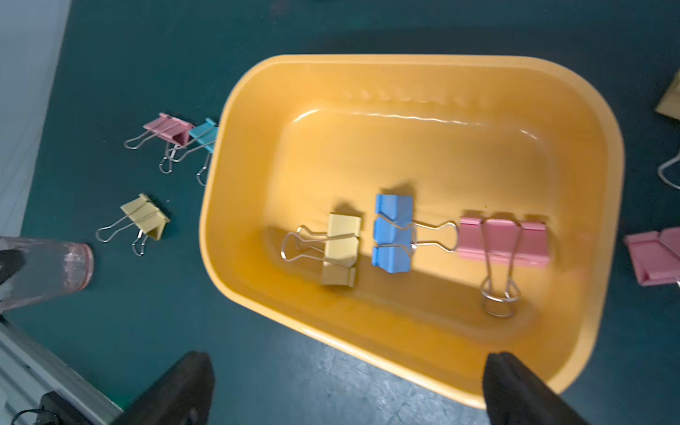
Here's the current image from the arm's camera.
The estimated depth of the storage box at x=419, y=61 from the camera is one hundred eighty-four millimetres.
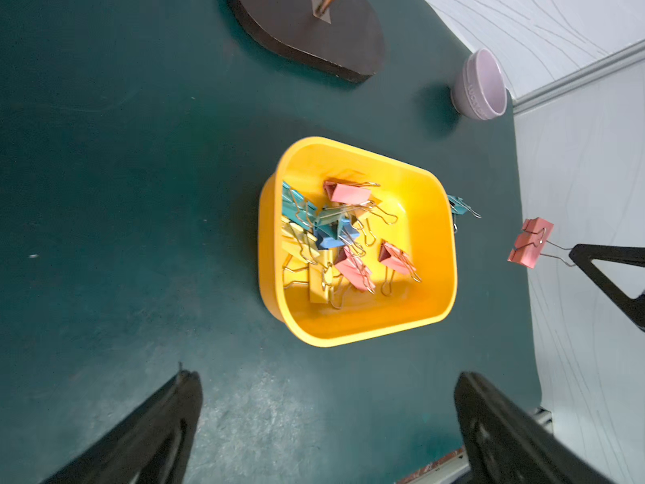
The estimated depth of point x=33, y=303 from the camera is one hundred seventy millimetres.
